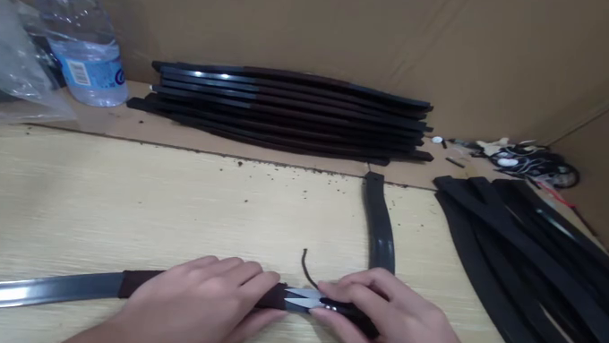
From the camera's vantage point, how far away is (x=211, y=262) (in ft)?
0.72

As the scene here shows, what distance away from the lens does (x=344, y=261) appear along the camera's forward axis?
11.73 inches

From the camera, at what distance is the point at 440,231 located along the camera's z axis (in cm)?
38.0

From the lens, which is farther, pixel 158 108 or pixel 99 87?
pixel 158 108

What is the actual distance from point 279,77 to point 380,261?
0.34 meters

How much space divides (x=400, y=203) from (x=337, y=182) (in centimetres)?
9.5

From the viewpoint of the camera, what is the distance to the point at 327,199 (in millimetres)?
369

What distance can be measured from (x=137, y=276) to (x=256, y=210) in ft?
0.50

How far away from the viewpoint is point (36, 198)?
26.0 cm

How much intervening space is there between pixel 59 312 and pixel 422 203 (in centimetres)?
43.4

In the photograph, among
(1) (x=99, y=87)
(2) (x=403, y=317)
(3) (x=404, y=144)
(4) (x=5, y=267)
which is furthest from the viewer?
(3) (x=404, y=144)

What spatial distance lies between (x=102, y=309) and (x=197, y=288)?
97 mm

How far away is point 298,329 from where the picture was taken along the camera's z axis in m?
0.23

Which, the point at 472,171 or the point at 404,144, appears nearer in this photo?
the point at 404,144

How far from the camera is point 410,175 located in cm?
45.7

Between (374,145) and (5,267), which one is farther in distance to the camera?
(374,145)

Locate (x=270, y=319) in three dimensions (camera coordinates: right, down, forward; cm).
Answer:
(-2.7, 16.0, 20.9)

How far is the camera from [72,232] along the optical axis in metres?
0.24

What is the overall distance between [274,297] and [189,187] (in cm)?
19.1

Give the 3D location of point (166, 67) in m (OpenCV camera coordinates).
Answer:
(-0.190, -0.188, 0.399)

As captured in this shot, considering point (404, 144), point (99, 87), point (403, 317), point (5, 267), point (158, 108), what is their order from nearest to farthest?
1. point (403, 317)
2. point (5, 267)
3. point (99, 87)
4. point (158, 108)
5. point (404, 144)

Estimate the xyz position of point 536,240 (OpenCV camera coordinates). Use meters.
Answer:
(0.291, 0.119, 0.381)

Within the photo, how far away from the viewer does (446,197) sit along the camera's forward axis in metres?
0.43
